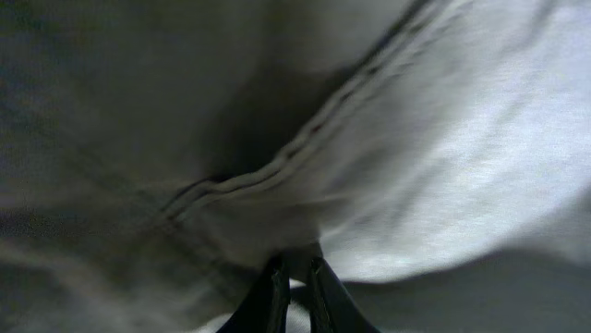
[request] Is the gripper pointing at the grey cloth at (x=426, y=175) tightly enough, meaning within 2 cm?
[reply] no
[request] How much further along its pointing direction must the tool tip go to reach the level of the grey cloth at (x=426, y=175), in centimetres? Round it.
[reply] Roughly 2 cm ahead of the tips.
